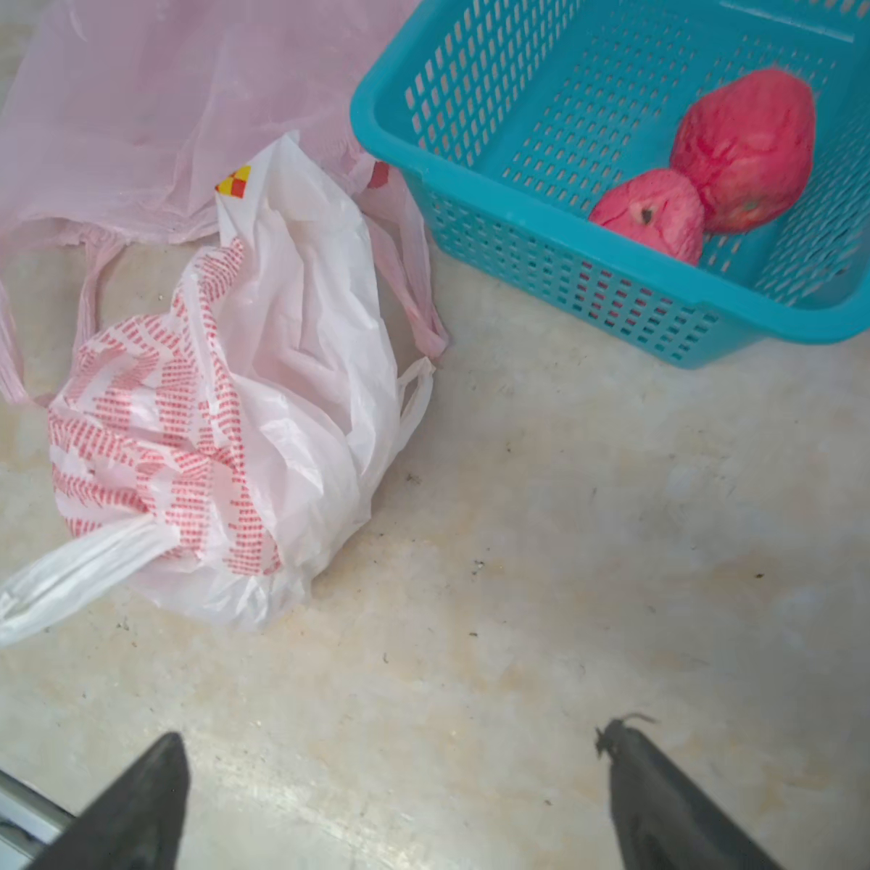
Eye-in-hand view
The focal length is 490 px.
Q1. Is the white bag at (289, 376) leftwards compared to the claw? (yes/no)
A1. Yes

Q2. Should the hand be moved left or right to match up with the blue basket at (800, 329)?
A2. Right

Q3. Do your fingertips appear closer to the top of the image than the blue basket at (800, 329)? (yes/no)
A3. No

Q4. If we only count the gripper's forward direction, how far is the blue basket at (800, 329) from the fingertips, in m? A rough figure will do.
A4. Roughly 0.13m

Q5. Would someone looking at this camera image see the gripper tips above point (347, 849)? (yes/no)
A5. Yes

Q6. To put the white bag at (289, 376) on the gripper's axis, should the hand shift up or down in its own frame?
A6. Up

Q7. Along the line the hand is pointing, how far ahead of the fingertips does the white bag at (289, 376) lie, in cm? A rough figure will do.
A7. Roughly 15cm

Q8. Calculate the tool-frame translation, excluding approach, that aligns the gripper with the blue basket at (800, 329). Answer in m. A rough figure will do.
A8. 0.15m right, then 0.05m up

